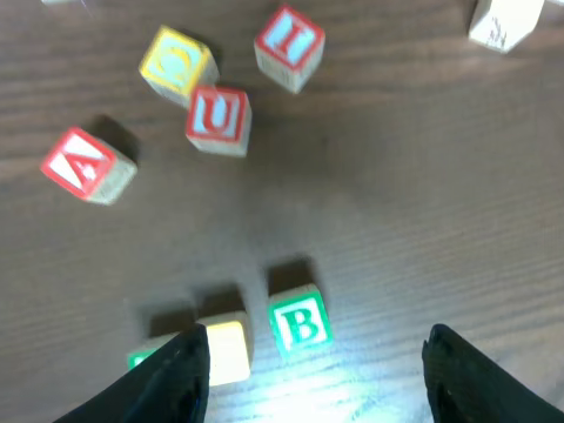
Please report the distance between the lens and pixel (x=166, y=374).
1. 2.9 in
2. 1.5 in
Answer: 1.
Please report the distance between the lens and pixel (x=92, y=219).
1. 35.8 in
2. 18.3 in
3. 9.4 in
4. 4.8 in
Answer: 3.
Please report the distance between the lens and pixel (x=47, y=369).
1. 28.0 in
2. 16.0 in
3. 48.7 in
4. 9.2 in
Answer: 4.
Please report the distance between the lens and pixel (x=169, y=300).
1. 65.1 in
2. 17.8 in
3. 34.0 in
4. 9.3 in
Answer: 4.
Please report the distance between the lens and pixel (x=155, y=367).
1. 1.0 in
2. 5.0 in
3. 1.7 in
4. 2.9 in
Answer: 4.
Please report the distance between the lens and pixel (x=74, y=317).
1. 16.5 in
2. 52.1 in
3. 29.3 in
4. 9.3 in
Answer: 4.
